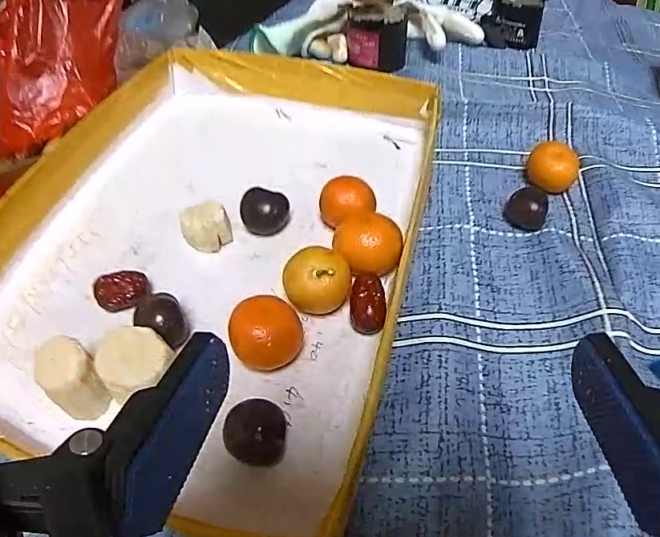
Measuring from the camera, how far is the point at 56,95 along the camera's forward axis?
725mm

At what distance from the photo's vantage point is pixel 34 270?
0.266 m

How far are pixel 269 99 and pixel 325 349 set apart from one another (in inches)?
9.07

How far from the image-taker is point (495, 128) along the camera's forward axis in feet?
1.183

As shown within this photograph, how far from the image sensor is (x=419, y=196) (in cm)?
26.0

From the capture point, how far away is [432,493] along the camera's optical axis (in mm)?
190

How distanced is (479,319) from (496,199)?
0.100 metres

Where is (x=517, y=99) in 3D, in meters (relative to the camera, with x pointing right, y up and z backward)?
(0.166, 0.149, -0.400)

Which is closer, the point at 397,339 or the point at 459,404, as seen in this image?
the point at 459,404

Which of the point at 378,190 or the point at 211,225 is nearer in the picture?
the point at 211,225

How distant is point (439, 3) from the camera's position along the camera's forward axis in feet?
1.836

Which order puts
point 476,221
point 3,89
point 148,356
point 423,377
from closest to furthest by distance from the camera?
point 148,356
point 423,377
point 476,221
point 3,89

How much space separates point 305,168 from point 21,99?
0.678 meters

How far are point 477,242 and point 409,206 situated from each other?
50 millimetres

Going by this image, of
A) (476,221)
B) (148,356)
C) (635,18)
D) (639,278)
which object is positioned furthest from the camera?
(635,18)

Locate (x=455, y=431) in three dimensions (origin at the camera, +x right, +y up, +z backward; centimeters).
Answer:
(5.3, -7.3, -20.6)

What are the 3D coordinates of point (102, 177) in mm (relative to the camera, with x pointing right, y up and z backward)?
(-165, 59, -323)

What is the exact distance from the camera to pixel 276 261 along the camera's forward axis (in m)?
0.279

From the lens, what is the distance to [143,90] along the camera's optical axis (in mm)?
358

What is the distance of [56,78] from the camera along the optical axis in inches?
28.30

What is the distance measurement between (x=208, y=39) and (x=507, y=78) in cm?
76.9

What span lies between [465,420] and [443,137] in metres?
0.232

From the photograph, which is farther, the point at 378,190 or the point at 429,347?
the point at 378,190
